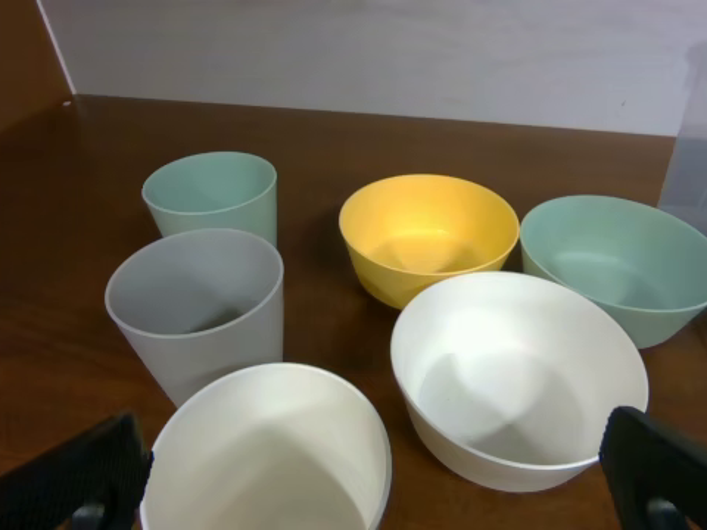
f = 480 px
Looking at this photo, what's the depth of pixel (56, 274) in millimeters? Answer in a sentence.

Its depth is about 366 millimeters.

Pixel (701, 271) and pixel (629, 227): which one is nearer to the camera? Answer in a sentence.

Pixel (701, 271) is closest.

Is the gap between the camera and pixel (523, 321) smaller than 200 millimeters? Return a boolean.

false

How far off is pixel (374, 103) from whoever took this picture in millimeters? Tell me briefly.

Depth: 583 millimeters.

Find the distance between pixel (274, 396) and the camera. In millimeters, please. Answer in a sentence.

I'd estimate 183 millimeters.

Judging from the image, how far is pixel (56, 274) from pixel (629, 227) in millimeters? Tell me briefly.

Around 420 millimeters.

